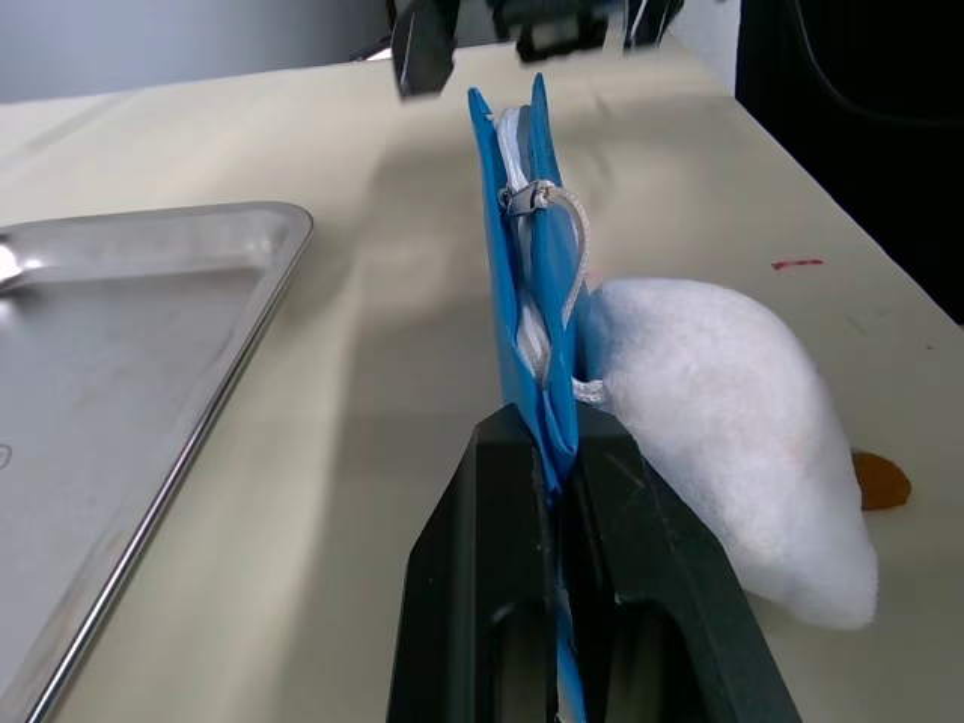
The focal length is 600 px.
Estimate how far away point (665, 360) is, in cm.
10.6
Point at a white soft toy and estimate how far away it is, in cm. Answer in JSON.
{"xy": [720, 398], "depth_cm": 10.2}
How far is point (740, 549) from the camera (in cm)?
10.4
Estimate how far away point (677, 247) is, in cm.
25.9
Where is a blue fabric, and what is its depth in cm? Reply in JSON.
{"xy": [547, 407], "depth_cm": 8.2}
